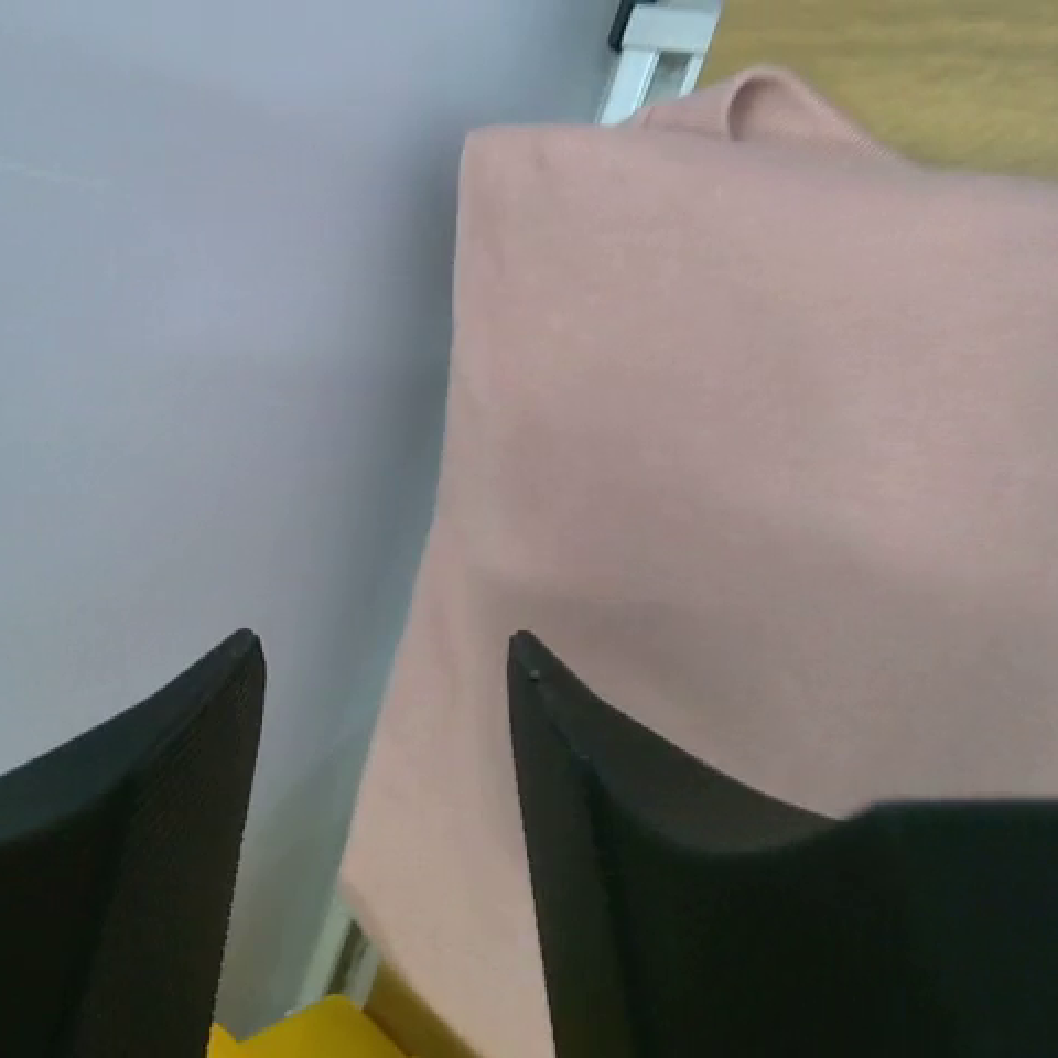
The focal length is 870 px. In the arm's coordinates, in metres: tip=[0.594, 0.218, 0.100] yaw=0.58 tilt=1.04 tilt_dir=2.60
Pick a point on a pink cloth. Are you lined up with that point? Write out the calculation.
Pink cloth: pixel (781, 461)
Where the gripper would land if lowered straight down: (576, 619)
Error right in the image: about 0.048 m
Error up in the image: about 0.035 m
Image right, in the arm's axes = (cos(yaw), sin(yaw)) = (cos(0.58), sin(0.58)) = (0.836, 0.548)
Image up, in the arm's axes = (-sin(yaw), cos(yaw)) = (-0.548, 0.836)
Move = error right * image right + error up * image up = 0.048 * (0.836, 0.548) + 0.035 * (-0.548, 0.836) = (0.021, 0.056) m
Goal = tip + move = (0.594, 0.218) + (0.021, 0.056) = (0.615, 0.274) m
Length of the move = sqrt(0.021^2 + 0.056^2) = 0.060 m
Lined up (within 0.02 m)? 0.060 >= 0.02, so no
